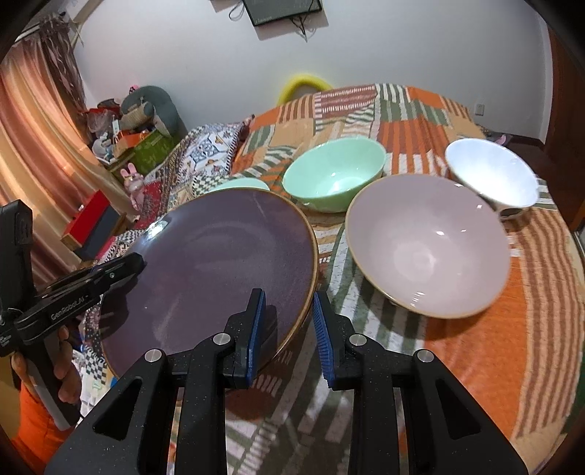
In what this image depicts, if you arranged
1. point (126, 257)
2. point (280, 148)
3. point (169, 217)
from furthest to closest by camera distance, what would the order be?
point (280, 148) > point (169, 217) > point (126, 257)

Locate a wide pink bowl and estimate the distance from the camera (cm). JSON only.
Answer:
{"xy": [428, 249], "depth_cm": 19.7}

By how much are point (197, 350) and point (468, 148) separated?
1.204ft

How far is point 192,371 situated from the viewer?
0.192 feet

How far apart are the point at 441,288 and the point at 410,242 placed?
61 mm

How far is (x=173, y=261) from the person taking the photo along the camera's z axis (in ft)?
0.61

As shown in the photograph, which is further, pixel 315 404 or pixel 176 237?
pixel 176 237

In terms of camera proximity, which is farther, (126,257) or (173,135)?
(173,135)

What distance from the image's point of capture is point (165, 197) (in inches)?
28.66

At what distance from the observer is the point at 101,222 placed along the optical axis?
29.59 inches

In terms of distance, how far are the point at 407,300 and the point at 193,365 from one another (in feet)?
0.57

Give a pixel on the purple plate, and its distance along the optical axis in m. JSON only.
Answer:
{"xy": [219, 263], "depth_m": 0.169}

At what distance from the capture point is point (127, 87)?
3.583 ft

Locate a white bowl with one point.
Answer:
[494, 175]

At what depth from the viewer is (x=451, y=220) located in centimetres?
18.1

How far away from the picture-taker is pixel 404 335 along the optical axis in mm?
157

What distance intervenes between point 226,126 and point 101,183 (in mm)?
1165

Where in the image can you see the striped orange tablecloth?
(530, 329)

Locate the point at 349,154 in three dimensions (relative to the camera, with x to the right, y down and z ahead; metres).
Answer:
(0.095, -0.133, 0.312)

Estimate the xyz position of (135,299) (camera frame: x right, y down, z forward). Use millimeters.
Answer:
(-130, 48, 160)

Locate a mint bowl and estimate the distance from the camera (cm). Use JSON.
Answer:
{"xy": [333, 175], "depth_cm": 32.7}

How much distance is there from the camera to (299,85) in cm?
112.6
